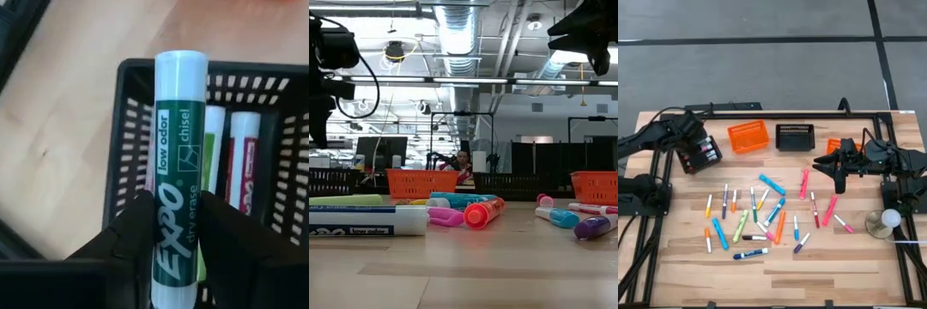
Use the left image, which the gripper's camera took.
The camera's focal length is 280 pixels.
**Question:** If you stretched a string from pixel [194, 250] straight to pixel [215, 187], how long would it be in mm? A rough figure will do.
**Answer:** 88 millimetres

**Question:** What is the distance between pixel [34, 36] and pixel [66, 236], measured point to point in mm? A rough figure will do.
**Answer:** 169 millimetres

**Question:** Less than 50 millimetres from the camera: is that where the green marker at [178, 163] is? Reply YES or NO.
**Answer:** NO

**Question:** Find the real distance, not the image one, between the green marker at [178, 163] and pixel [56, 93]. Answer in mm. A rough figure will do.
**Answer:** 172 millimetres

